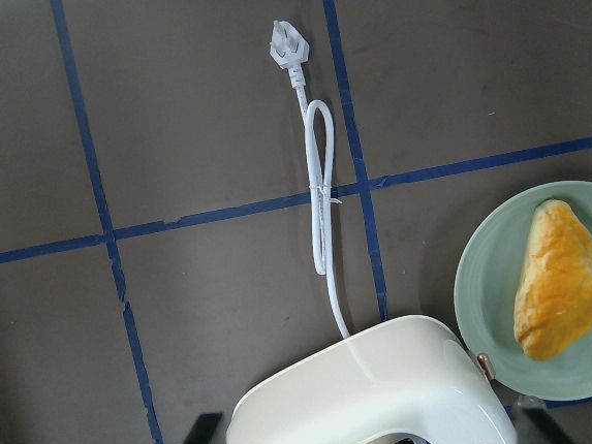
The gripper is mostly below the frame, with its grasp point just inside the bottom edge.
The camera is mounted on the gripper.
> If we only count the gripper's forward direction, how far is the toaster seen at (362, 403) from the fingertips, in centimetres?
15.2 centimetres
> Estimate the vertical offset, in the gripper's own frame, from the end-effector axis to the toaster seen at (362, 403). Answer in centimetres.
down 5.9 centimetres
